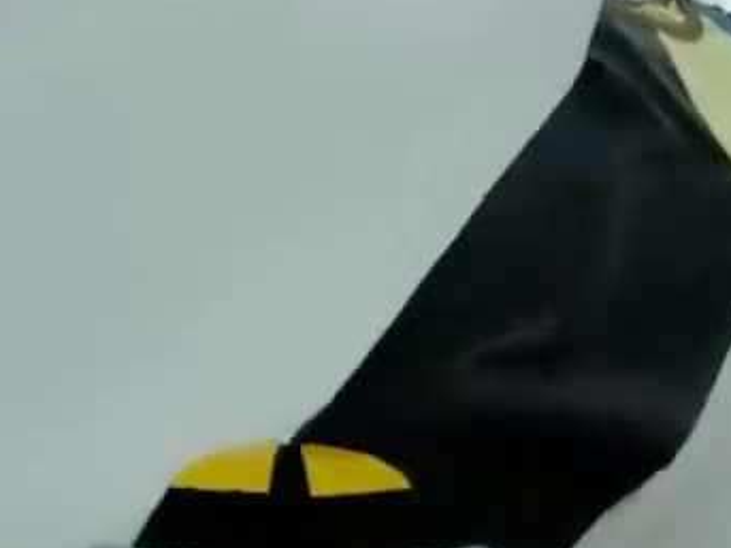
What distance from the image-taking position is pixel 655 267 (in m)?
0.16

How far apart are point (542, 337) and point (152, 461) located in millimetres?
132

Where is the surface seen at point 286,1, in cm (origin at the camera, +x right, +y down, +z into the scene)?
(-4.4, -17.4, 24.6)

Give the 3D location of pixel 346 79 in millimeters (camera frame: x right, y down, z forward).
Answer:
(-7, -94, 205)

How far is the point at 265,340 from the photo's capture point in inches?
5.65

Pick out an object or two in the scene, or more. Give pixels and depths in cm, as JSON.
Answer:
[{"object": "white counter", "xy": [54, 139], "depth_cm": 18.7}, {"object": "dark sleeve", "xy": [544, 331], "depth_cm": 14.2}]

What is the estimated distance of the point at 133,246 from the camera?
158 millimetres

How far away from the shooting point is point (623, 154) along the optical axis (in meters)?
0.18

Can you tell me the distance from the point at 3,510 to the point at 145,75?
226 millimetres

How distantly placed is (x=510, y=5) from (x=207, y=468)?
30.6 centimetres

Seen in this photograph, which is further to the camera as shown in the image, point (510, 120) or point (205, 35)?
point (205, 35)

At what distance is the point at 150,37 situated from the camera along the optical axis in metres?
0.23

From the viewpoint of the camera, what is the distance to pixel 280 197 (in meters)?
0.17

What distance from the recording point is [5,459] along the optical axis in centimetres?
11.4

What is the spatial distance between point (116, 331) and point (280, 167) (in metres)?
0.09

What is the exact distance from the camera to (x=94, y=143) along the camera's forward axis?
0.606 ft

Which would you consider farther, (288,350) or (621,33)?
(621,33)

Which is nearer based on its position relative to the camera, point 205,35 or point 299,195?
point 299,195
